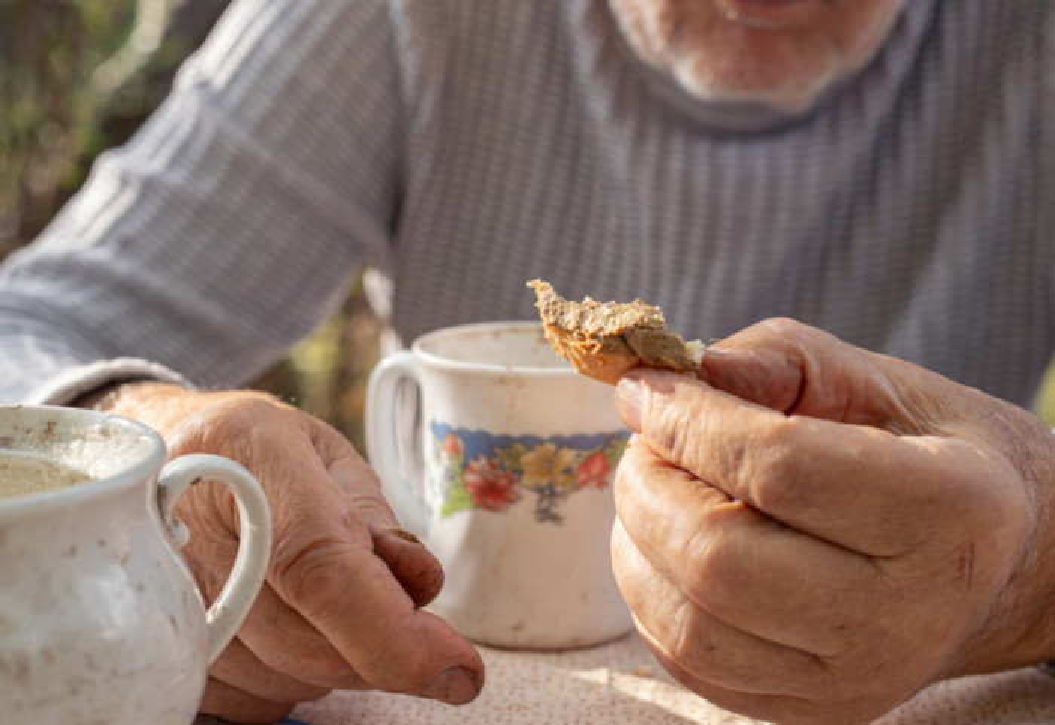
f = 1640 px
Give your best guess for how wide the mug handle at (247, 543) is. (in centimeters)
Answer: 2.5 cm
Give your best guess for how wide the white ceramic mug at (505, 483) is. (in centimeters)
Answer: 7.6 cm
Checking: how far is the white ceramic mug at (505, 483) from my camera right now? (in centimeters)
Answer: 51.9 cm
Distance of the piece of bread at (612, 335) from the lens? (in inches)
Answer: 17.1 in
